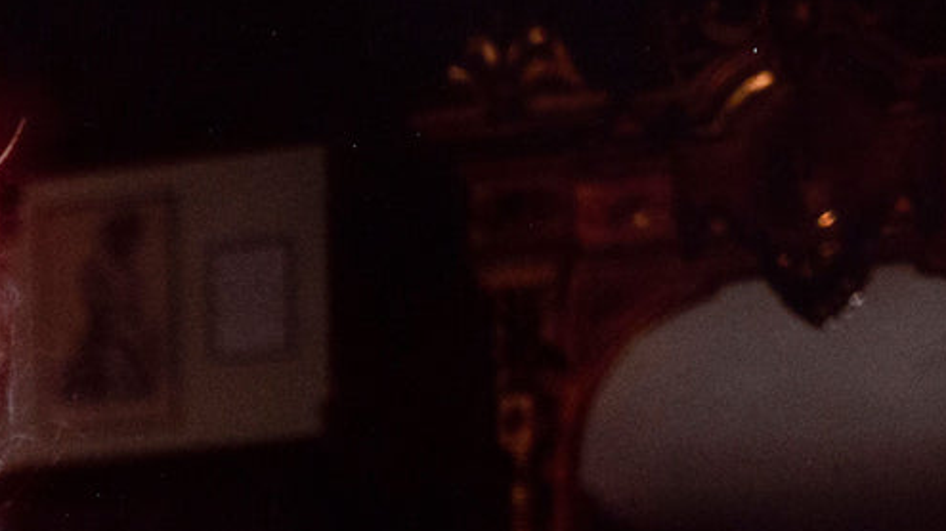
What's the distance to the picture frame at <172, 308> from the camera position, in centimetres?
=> 372.7
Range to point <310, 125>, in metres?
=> 3.686
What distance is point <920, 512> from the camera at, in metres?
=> 3.537
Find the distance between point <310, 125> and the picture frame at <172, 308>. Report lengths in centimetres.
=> 33.8
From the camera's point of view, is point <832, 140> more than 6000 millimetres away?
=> No.
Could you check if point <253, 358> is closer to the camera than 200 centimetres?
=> No.
